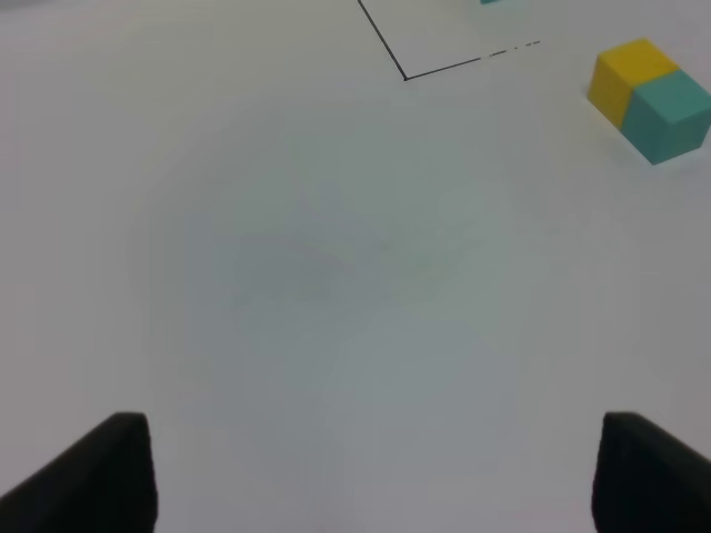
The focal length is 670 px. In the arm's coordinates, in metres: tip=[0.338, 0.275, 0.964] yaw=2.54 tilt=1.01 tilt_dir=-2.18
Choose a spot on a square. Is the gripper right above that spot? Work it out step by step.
Square: at (409, 71)
Going straight down, the gripper lands: below the image
Error right in the image ≈ 0.037 m
Error up in the image ≈ 0.369 m
Image right, in the arm's axes = (cos(yaw), sin(yaw)) = (cos(2.54), sin(2.54)) = (-0.824, 0.566)
Image up, in the arm's axes = (-sin(yaw), cos(yaw)) = (-0.566, -0.824)
Move = error right × image right + error up × image up = 0.037 × (-0.824, 0.566) + 0.369 × (-0.566, -0.824) = (-0.239, -0.283) m
Goal = tip + move = (0.338, 0.275) + (-0.239, -0.283) = (0.099, -0.008) m
Distance to move = √((-0.239)² + (-0.283)²) = 0.370 m
Lined up (within 0.02 m)? 0.370 ≥ 0.02, so no
